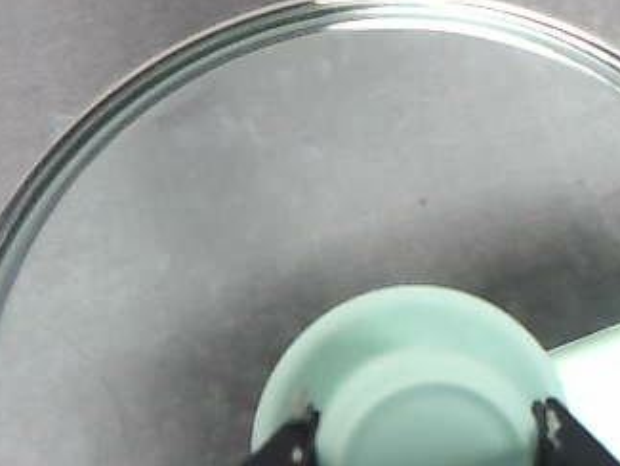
Input: What's the z-distance of the spot at pixel (220, 360) from the camera? Answer in cm.
Output: ~39.1 centimetres
Input: What is the distance between the camera and the spot at pixel (580, 335)? Answer in cm.
Output: ~38.8 centimetres
Input: What is the direct line distance between the spot at pixel (474, 228) and the spot at pixel (605, 199)? Answer in cm.
Output: ~6.6 centimetres
Input: Need the closer of the spot at pixel (474, 228) and the spot at pixel (512, 371) to the camera.
Output: the spot at pixel (512, 371)
Input: Less than 25 centimetres between the lens and the spot at pixel (71, 151)?
Output: yes
Input: What's the z-distance of the spot at pixel (516, 233) from the camera? Answer in cm.
Output: ~39.9 centimetres
